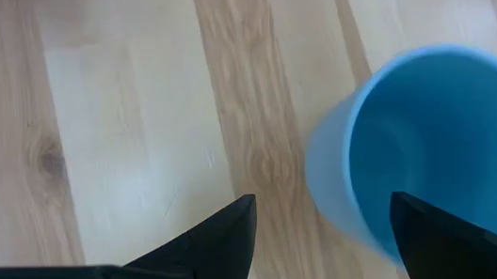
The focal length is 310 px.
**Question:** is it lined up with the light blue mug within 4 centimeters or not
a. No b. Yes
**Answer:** a.

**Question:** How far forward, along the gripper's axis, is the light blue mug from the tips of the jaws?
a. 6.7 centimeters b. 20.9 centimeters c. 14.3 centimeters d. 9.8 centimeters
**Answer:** a.

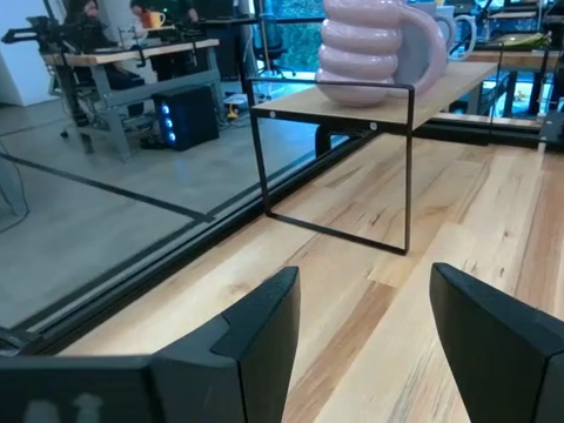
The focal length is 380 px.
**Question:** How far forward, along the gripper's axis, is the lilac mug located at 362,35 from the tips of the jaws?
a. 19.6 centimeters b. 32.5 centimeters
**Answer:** b.

